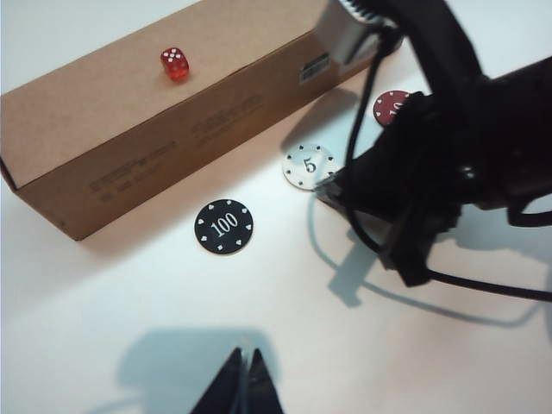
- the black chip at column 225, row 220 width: 1.5 inches
